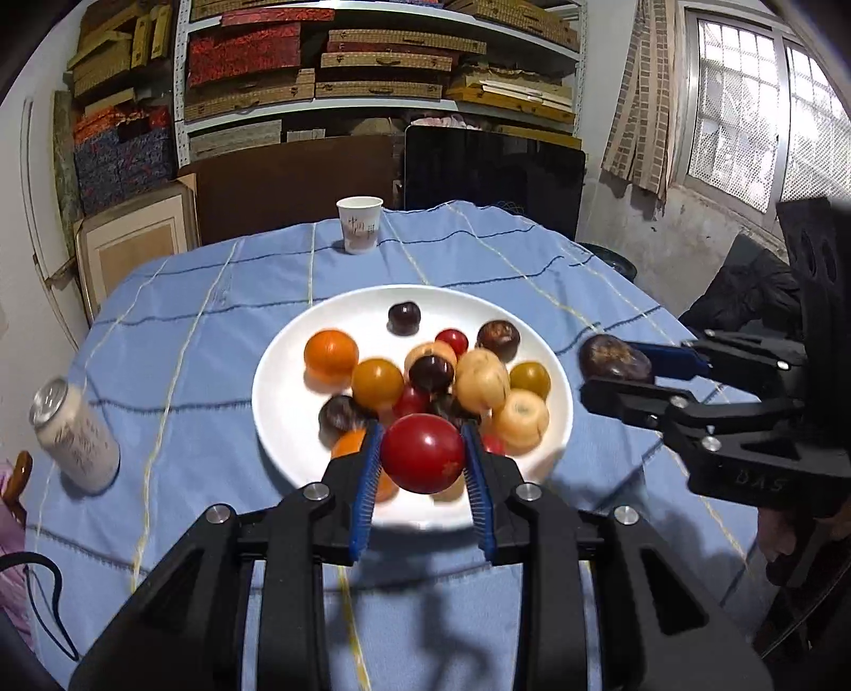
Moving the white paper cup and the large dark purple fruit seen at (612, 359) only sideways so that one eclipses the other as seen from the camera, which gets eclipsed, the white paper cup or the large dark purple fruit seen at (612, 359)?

the white paper cup

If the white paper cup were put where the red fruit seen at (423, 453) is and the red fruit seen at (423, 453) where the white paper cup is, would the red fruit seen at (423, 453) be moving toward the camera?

no

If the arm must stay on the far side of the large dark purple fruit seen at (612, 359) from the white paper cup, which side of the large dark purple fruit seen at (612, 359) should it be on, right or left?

right

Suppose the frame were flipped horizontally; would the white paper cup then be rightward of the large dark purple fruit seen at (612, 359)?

yes

